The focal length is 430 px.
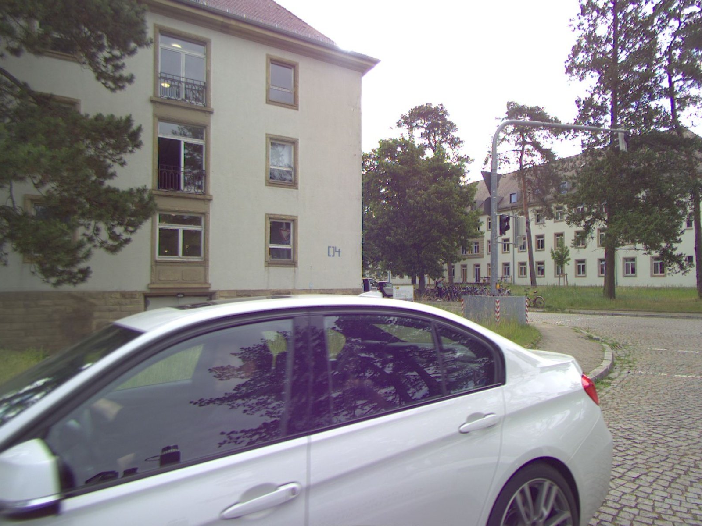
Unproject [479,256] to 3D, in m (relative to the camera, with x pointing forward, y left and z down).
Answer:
(67.97, -20.45, -1.07)

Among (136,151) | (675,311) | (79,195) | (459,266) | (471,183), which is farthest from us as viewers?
(459,266)

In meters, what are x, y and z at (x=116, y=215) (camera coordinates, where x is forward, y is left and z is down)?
(11.68, 6.21, -1.22)

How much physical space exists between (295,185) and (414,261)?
17303mm

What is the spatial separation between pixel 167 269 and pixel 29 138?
339 inches

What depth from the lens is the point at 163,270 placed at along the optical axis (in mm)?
17141

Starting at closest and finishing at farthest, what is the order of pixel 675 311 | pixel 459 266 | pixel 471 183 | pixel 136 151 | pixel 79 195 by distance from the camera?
pixel 79 195 < pixel 136 151 < pixel 675 311 < pixel 471 183 < pixel 459 266

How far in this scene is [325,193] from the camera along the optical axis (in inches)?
814

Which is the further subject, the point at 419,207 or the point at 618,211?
the point at 419,207

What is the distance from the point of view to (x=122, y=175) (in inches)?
653

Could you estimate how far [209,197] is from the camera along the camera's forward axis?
59.4 ft

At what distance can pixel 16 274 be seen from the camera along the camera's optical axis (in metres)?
15.0

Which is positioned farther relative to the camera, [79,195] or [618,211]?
[618,211]

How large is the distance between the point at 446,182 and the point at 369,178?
6.44 meters

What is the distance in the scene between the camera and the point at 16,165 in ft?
26.4

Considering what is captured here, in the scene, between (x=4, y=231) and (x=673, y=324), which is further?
(x=673, y=324)

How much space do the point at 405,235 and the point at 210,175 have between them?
17781 mm

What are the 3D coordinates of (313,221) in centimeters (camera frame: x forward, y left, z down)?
(2034, 172, -188)

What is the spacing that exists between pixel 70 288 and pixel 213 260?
5.01m

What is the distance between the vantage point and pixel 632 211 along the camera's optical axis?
2171 centimetres

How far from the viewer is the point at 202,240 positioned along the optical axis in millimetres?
17935

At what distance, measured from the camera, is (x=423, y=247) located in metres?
36.5

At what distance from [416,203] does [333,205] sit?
12.4 metres
